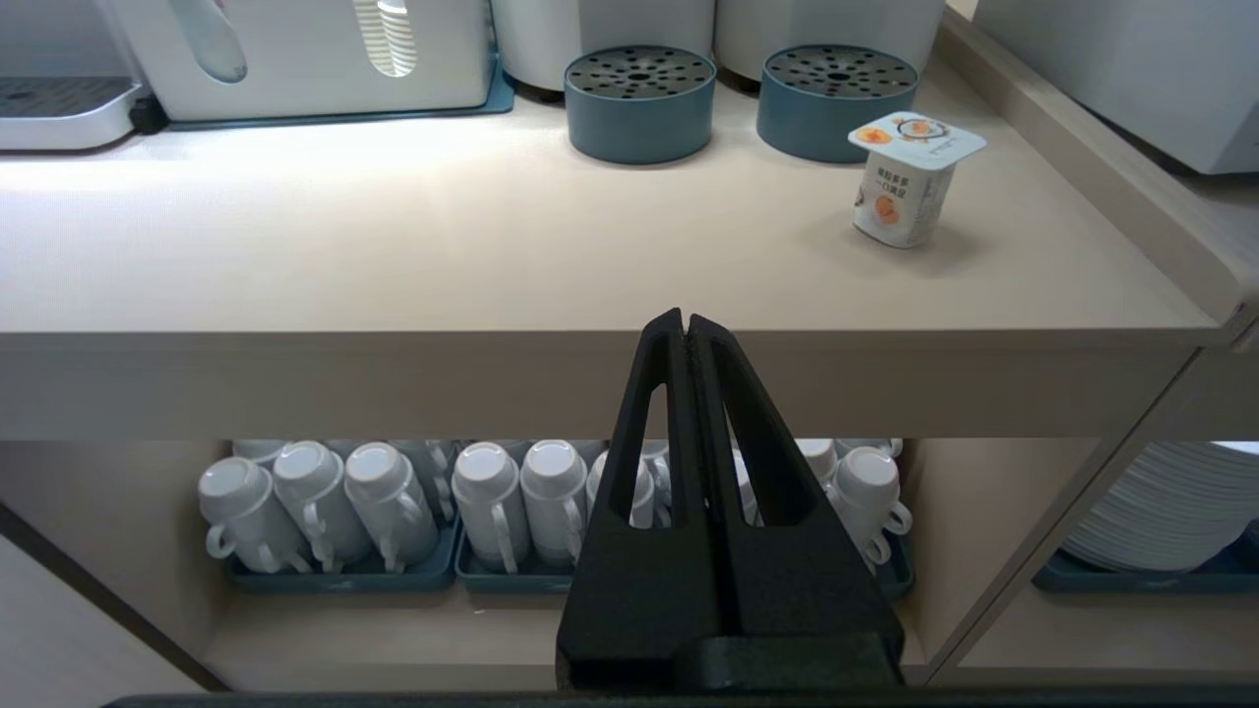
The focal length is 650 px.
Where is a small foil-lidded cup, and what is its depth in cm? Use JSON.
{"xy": [916, 146], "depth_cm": 38.0}
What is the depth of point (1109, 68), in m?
0.51
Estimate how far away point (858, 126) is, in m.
0.48
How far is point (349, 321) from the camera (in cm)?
36.1
